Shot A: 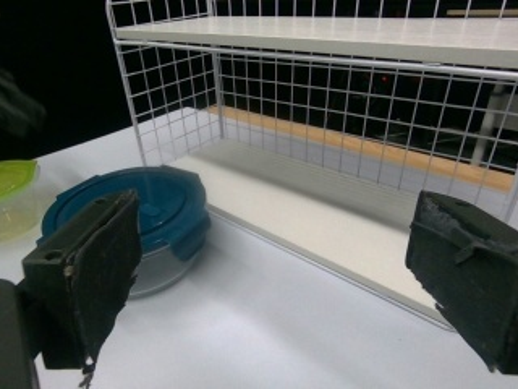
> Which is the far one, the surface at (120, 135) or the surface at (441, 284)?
The surface at (120, 135).
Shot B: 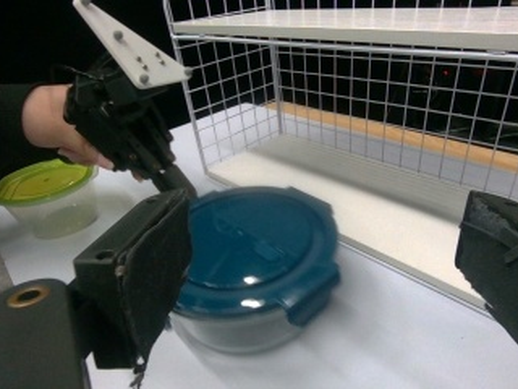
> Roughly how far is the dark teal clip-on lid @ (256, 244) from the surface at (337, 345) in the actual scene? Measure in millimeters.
96 mm.
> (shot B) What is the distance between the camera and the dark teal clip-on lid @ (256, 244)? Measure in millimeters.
263 mm.
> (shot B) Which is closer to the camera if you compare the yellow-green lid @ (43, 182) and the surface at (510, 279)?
The surface at (510, 279).
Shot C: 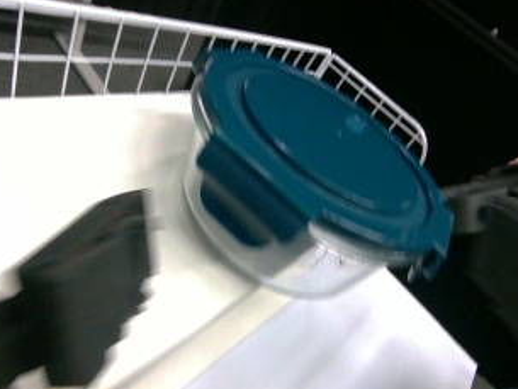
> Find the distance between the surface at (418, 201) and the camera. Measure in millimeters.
208 mm.
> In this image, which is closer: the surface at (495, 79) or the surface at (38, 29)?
The surface at (495, 79).
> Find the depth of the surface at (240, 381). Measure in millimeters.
359 mm.
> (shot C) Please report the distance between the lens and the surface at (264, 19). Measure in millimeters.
1477 mm.
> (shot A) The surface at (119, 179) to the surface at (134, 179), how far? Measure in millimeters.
17 mm.
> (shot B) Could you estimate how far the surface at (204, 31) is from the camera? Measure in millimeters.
363 mm.
